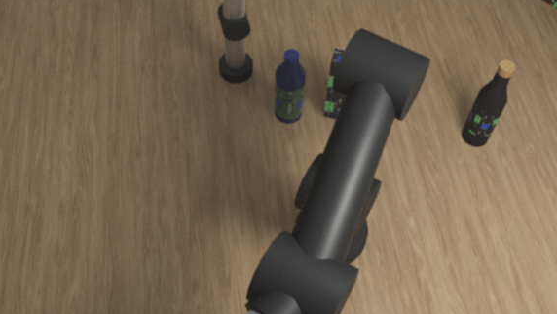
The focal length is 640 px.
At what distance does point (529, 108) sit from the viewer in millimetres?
1413

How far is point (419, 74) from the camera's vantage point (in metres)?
0.910

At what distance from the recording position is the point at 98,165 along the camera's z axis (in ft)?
4.296

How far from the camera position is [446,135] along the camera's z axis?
1.368m

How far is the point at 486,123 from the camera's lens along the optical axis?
4.197 feet

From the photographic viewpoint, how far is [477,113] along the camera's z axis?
127.3cm

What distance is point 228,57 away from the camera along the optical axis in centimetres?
138.4
